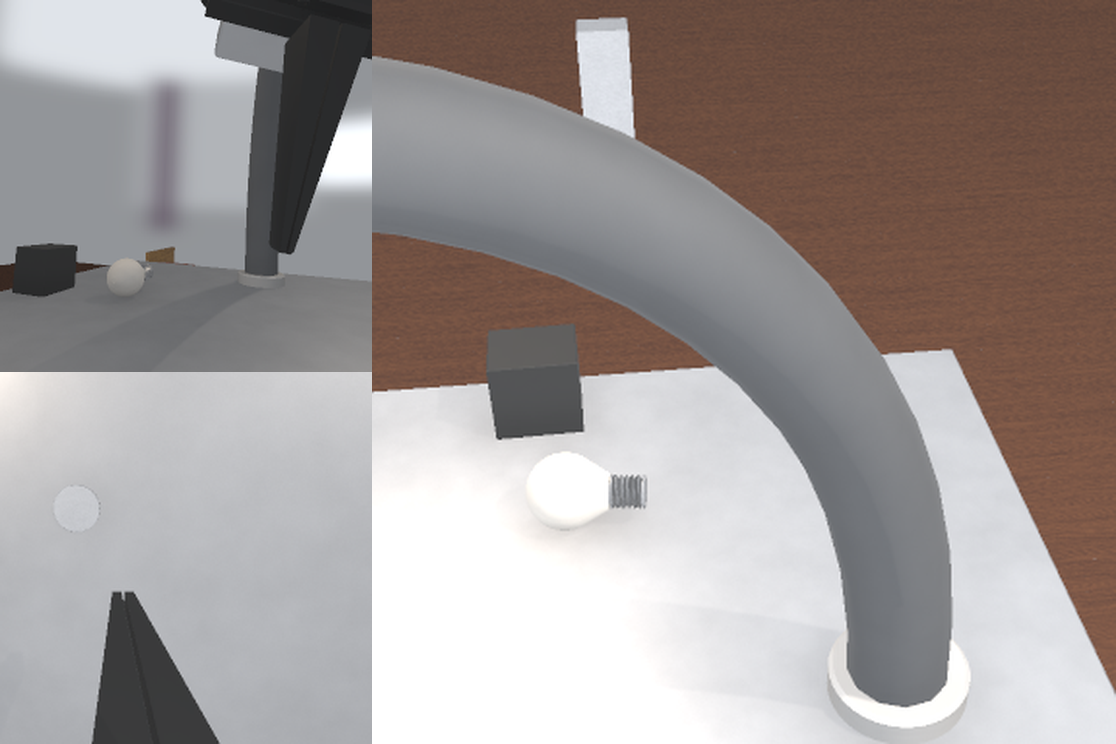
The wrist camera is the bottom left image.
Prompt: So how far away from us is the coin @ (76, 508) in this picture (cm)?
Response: The camera is 22.8 cm from the coin @ (76, 508).

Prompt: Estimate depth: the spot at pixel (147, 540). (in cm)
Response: That's 23.7 cm.

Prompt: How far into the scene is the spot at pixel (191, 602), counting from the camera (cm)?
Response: Estimated at 24.7 cm.

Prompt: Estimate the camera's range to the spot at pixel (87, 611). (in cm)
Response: I'd say 24.5 cm.

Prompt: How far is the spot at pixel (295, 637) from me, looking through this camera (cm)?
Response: Estimated at 25.4 cm.

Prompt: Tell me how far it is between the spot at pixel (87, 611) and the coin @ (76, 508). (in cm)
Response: Around 5.8 cm.

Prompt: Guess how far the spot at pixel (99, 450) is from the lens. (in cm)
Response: Roughly 22.4 cm from the viewpoint.

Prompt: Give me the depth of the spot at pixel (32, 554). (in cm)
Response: That's 23.5 cm.

